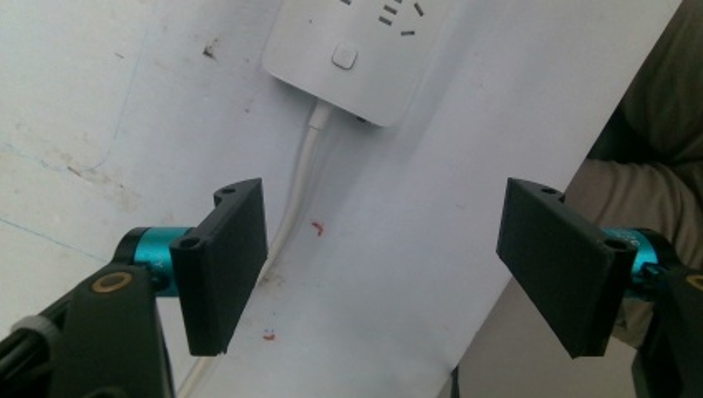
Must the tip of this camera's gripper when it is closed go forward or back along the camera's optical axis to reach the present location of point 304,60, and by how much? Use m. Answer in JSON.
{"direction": "forward", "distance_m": 0.091}

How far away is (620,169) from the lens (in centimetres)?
41.2

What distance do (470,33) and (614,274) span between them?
20.1 cm

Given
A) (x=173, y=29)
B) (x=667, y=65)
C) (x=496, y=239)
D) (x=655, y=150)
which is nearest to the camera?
(x=173, y=29)

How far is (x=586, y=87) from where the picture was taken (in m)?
0.236

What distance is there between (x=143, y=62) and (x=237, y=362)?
22.9 centimetres

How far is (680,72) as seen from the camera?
374 mm

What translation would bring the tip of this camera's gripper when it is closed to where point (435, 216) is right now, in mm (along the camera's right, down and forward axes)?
(50, 5, 143)

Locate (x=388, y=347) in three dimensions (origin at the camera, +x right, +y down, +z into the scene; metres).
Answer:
(0.029, 0.116, 0.281)

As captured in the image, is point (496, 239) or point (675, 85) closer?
point (496, 239)

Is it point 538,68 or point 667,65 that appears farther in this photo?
point 667,65

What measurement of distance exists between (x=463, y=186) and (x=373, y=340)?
13.7 centimetres

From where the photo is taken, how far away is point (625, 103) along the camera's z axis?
1.390ft

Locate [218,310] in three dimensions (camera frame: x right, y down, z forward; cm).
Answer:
(-2.9, 2.4, 7.7)

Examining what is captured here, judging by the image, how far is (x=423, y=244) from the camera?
0.858 feet

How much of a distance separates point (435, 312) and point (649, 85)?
0.361 m

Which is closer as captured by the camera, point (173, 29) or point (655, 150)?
point (173, 29)

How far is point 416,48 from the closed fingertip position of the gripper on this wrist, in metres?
0.133

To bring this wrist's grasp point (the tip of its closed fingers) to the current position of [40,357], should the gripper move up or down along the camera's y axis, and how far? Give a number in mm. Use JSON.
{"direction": "down", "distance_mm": 19}

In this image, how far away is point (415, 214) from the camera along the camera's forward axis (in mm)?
257

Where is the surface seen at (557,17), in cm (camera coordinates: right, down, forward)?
(13.1, -11.5, 22.7)

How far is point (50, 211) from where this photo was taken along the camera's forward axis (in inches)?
10.03

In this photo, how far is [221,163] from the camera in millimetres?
248

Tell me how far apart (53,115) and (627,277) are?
1.028ft

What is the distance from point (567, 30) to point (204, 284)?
26.1 centimetres

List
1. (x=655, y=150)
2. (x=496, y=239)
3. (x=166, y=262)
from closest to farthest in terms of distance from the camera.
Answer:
1. (x=166, y=262)
2. (x=496, y=239)
3. (x=655, y=150)

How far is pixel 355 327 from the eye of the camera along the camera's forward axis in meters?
0.277
